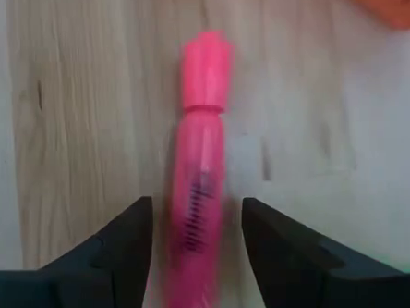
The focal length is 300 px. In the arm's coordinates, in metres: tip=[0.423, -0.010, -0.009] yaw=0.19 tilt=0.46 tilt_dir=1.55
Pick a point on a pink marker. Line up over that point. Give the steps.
Pink marker: pixel (196, 173)
Where the gripper would land: (198, 206)
Offset right in the picture ≈ -0.003 m
Offset up in the picture ≈ 0.012 m
Picture right, in the arm's axes = (cos(yaw), sin(yaw)) = (cos(0.19), sin(0.19)) = (0.982, 0.189)
Picture up, in the arm's axes = (-sin(yaw), cos(yaw)) = (-0.189, 0.982)
Move = offset right · picture right + offset up · picture up = -0.003 · (0.982, 0.189) + 0.012 · (-0.189, 0.982) = (-0.005, 0.011) m
Goal = tip + move = (0.423, -0.010) + (-0.005, 0.011) = (0.418, 0.001) m
Length of the move = √((-0.005)² + 0.011²) = 0.012 m
Already lined up (within 0.02 m)? 0.012 < 0.02, so yes
